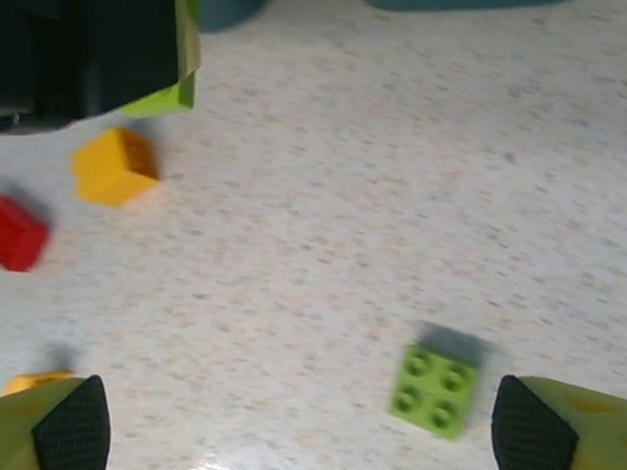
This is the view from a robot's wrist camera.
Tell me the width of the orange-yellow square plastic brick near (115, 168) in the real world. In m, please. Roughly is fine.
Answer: I'd estimate 0.05 meters.
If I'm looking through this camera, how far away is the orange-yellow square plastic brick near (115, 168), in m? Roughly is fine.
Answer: I'd say 0.33 meters.
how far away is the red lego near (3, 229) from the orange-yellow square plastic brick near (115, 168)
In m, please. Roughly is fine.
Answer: Looks like 0.11 meters.
